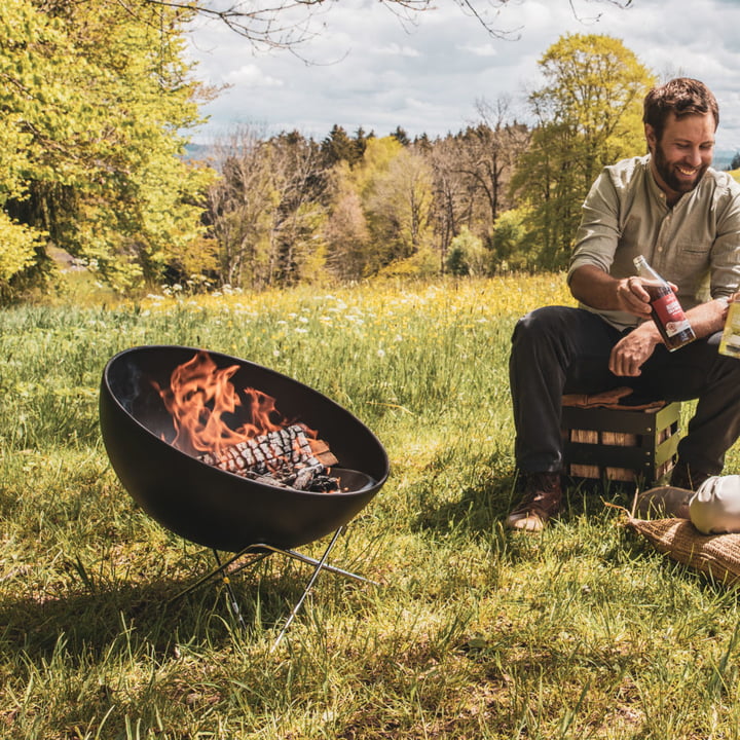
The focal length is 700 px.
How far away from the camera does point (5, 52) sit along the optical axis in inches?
350

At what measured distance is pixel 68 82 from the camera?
1127 cm

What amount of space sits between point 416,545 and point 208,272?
28640 mm

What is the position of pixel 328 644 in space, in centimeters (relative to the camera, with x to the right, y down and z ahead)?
(-11, 72, 184)

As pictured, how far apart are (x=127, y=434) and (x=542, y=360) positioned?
1591 millimetres

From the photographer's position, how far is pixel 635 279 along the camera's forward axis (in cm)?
250

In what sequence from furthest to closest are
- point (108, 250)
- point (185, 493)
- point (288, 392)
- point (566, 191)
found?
point (566, 191), point (108, 250), point (288, 392), point (185, 493)

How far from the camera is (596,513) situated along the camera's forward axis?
8.82 feet

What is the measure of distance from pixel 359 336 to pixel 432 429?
1.85 meters

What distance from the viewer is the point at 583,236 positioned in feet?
9.52

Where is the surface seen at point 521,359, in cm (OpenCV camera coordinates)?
(58, -4, 267)

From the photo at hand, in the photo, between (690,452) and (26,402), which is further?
(26,402)

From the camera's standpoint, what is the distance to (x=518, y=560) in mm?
2314

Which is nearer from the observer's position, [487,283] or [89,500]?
[89,500]

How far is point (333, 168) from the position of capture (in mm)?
45312

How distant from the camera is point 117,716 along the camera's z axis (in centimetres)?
155

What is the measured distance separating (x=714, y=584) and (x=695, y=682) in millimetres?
550

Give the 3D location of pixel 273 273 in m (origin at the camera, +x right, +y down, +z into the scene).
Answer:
(-4.32, -4.32, 31.53)

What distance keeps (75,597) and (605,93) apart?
24810 mm

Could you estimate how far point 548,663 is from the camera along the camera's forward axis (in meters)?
1.76

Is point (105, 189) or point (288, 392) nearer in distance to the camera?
point (288, 392)

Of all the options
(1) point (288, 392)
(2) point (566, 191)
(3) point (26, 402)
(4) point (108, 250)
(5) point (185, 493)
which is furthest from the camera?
(2) point (566, 191)

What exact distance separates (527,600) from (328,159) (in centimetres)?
5010
